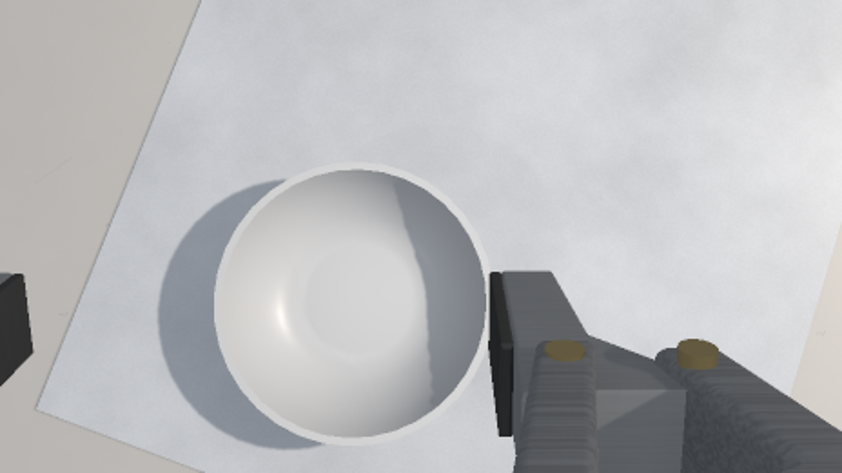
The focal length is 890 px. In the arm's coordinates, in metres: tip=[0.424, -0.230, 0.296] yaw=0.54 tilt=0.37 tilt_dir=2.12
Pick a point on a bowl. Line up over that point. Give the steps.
Bowl: at (352, 303)
Where the gripper would land: (377, 281)
Offset right in the picture: about -0.010 m
Offset up in the picture: about -0.009 m
Picture right, in the arm's axes = (cos(yaw), sin(yaw)) = (cos(0.54), sin(0.54)) = (0.858, 0.514)
Picture up, in the arm's axes = (-sin(yaw), cos(yaw)) = (-0.514, 0.858)
Move = offset right * picture right + offset up * picture up = -0.010 * (0.858, 0.514) + (-0.009) * (-0.514, 0.858) = (-0.004, -0.013) m
New position = tip + move = (0.424, -0.230) + (-0.004, -0.013) = (0.420, -0.243) m
Length of the move = sqrt((-0.004)^2 + (-0.013)^2) = 0.014 m
Already lined up (within 0.02 m)? 0.014 < 0.02, so yes
